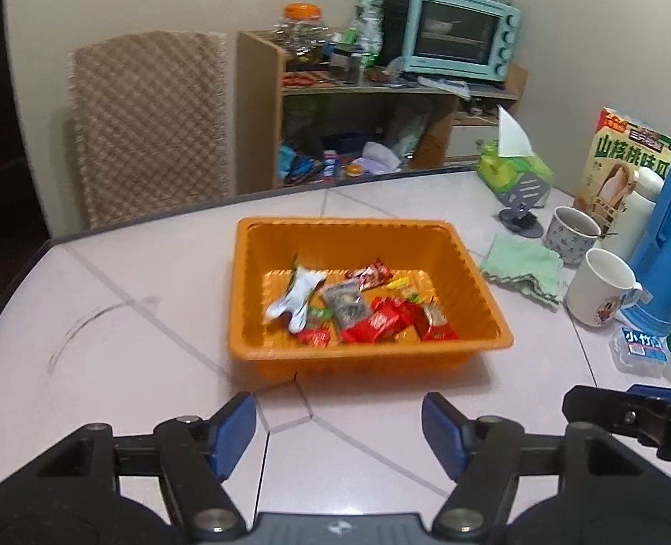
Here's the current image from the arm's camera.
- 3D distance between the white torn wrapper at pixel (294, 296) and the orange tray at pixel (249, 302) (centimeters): 6.1
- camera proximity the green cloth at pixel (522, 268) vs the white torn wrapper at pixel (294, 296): white torn wrapper
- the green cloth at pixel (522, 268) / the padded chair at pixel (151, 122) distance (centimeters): 100.1
